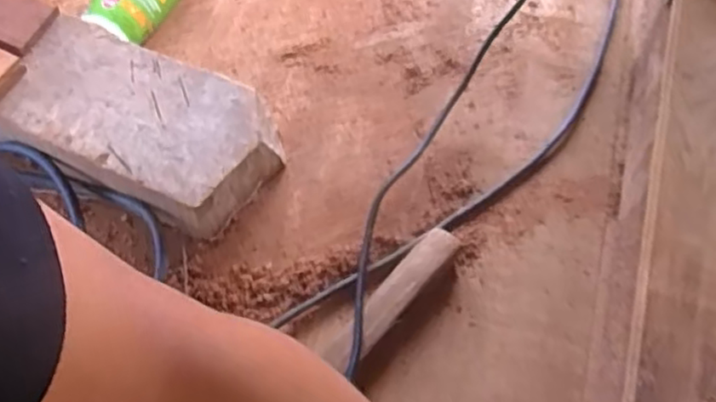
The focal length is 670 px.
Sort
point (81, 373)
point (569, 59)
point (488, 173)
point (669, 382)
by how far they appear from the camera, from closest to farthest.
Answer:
point (81, 373)
point (669, 382)
point (488, 173)
point (569, 59)

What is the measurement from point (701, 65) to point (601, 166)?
0.407ft

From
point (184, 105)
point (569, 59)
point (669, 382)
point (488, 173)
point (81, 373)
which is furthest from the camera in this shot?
point (569, 59)

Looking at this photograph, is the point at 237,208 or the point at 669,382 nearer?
the point at 669,382

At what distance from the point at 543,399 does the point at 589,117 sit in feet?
0.970

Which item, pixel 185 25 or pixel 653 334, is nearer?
pixel 653 334

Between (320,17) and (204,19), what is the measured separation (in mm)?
137

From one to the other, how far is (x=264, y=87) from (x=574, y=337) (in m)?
0.384

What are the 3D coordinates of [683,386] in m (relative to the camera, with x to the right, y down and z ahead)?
(0.221, 0.127, 0.527)

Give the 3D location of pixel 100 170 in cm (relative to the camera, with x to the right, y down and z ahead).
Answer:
(-23.9, -2.8, 58.6)

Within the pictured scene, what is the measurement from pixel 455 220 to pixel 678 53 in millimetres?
257

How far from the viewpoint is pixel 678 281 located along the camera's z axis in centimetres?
56.2

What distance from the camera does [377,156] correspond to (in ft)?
2.283

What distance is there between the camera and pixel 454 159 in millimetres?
700

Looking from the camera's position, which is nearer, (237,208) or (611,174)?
(237,208)

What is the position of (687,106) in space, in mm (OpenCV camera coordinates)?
(282, -86, 639)

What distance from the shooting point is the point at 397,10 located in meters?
0.783

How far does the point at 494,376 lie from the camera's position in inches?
23.80

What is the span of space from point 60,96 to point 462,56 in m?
0.437

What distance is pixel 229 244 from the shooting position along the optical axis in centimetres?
63.1

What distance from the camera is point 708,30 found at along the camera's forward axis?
686mm

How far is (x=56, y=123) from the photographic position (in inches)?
23.54

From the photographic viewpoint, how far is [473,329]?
621mm
